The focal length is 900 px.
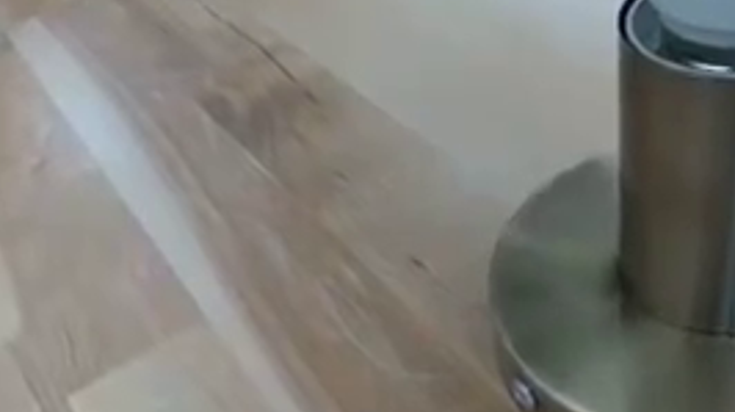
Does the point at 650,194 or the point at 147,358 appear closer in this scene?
the point at 650,194

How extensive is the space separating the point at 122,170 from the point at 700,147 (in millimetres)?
198

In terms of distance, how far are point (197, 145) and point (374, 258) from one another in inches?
3.62

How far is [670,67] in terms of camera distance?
0.516 feet

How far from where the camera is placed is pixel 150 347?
0.24 metres

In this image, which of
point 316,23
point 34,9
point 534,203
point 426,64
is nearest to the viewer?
point 534,203

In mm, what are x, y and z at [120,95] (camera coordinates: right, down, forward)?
(-95, -42, 342)

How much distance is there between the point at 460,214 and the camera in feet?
0.83

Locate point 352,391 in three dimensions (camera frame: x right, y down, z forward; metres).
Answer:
(-0.004, 0.044, 0.212)

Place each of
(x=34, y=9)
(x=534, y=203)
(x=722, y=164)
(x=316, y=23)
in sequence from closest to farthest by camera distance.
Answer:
(x=722, y=164) < (x=534, y=203) < (x=316, y=23) < (x=34, y=9)

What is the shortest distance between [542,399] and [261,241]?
0.337 feet

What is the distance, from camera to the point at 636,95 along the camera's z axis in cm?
16.8

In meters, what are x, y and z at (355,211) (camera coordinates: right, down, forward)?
(-0.004, 0.002, 0.263)

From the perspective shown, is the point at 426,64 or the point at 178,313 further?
the point at 426,64

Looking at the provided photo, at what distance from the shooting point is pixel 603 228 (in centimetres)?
21.8

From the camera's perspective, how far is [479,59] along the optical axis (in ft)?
1.02

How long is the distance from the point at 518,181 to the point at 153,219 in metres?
0.11

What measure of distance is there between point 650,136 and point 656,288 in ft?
0.12

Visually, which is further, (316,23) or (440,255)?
(316,23)

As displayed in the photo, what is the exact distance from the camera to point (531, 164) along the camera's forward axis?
26.4cm

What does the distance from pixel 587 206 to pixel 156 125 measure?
0.534 ft

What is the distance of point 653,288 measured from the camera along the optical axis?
19.0 centimetres

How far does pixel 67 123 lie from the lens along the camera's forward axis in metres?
0.34
